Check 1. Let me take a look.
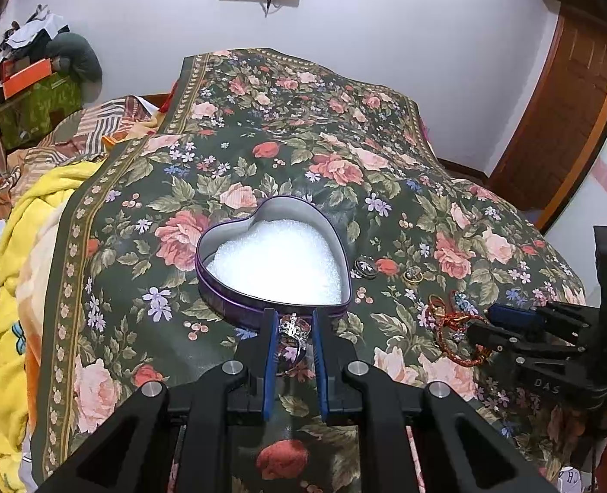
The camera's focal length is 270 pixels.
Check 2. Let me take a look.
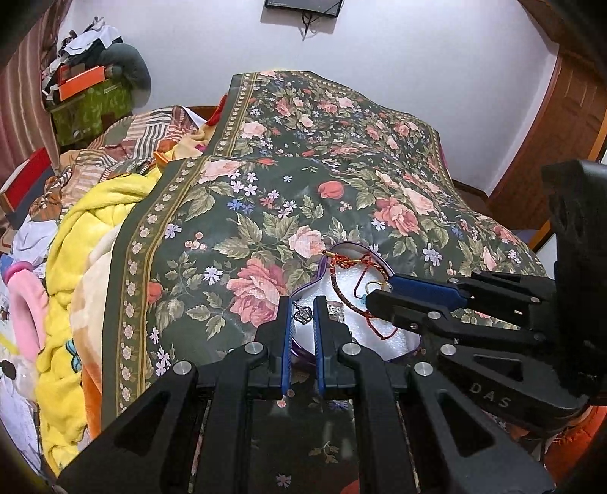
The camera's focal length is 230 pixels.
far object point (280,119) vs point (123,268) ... Point (280,119)
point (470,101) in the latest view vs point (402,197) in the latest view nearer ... Point (402,197) in the latest view
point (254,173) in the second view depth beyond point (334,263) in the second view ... 7.6 centimeters
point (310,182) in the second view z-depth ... 24.9 centimeters
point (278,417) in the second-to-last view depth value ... 12.0 centimeters
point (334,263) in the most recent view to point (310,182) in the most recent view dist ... 11.4 centimeters
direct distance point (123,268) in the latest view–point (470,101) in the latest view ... 205.0 centimeters
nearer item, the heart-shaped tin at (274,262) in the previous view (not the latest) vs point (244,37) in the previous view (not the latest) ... The heart-shaped tin at (274,262) in the previous view (not the latest)
